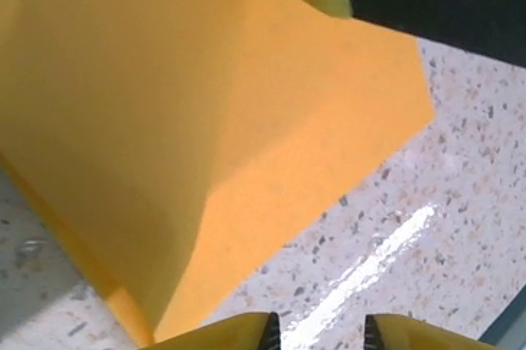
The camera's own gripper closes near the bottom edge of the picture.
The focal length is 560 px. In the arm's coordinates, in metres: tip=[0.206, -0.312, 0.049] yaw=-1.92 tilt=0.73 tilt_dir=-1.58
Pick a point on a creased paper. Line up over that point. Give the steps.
Creased paper: pixel (141, 78)
Where the gripper would land: (207, 259)
Offset right in the image ≈ -0.012 m
Offset up in the image ≈ 0.040 m
Image right, in the arm's axes = (cos(yaw), sin(yaw)) = (cos(-1.92), sin(-1.92)) = (-0.342, -0.940)
Image up, in the arm's axes = (-sin(yaw), cos(yaw)) = (0.940, -0.342)
Move = offset right · image right + offset up · image up = -0.012 · (-0.342, -0.940) + 0.040 · (0.940, -0.342) = (0.042, -0.002) m
Target = tip + move = (0.206, -0.312) + (0.042, -0.002) = (0.248, -0.314) m
Length of the move = √(0.042² + (-0.002)²) = 0.042 m
Lined up before moving (within 0.02 m)? 0.042 ≥ 0.02, so no
